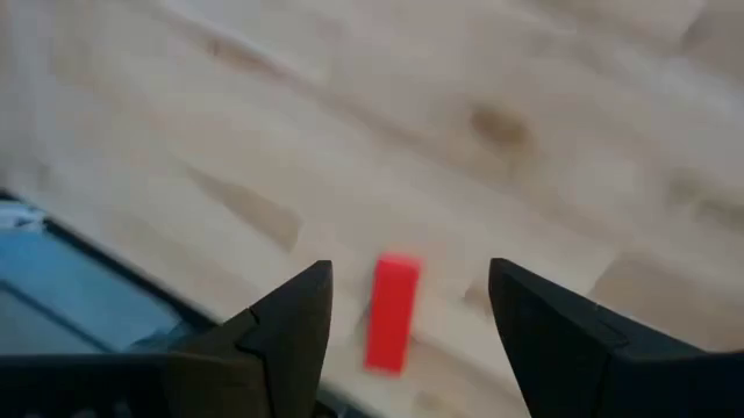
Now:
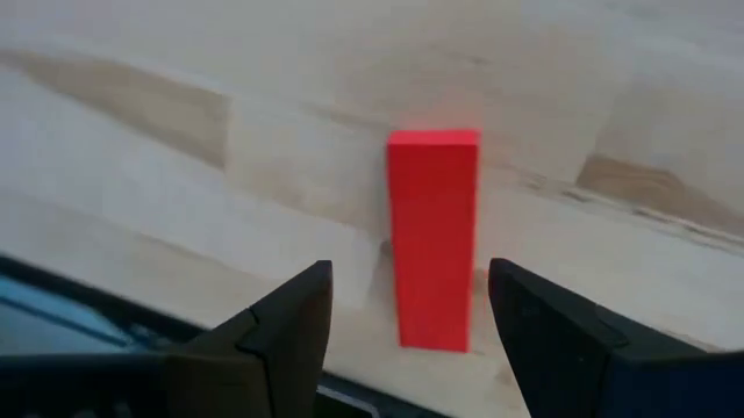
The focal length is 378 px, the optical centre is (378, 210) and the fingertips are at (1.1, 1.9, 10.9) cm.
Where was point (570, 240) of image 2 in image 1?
[459, 325]
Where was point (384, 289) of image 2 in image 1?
[359, 339]
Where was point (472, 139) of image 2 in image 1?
[416, 265]
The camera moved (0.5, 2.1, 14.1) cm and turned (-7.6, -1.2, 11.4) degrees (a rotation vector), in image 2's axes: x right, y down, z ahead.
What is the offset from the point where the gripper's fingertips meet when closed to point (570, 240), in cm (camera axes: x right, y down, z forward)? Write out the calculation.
In image 1: (459, 325)
Lens distortion: small
Without the rotation = (459, 325) rotated by (7.6, 1.2, -11.4) degrees = (481, 254)
Parallax in x = 481 - 570 = -89 px
Pixels from centre = 481 - 378 = 103 px
Depth = (focal length · move right - pixels from centre · move ahead) / parallax = (378 · 0.5 - 103 · 14.1) / (-89) = (189 - 1452.3) / (-89) = -1263.3 / (-89) = 14.2 cm
Right of the camera = (x - centre x) · depth / focal length = (570 - 378) · 14.2 / 378 = 7.2 cm
Down from the camera = (y - centre y) · depth / focal length = (240 - 210) · 14.2 / 378 = 1.1 cm
From the fingertips = (right, down, depth) - fingertips = (7.2, 1.1, 14.2) - (1.1, 1.9, 10.9) = (6.1, -0.8, 3.3) cm
Would closing now pinch that exact spot? no
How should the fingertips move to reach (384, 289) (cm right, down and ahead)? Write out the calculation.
In image 1: (359, 339)
Lens distortion: small
Without the rotation = (359, 339) rotated by (7.6, 1.2, -11.4) degrees = (388, 286)
Parallax in x = 388 - 384 = 4 px, too small to triangulate
Depth ≈ 16.8 cm
Right of the camera = (x - centre x) · depth / focal length = (384 - 378) · 16.8 / 378 = 0.3 cm
Down from the camera = (y - centre y) · depth / focal length = (289 - 210) · 16.8 / 378 = 3.5 cm
From the fingertips = (right, down, depth) - fingertips = (0.3, 3.5, 16.8) - (1.1, 1.9, 10.9) = (-0.8, 1.6, 5.9) cm
Would closing now pinch that exact spot? no
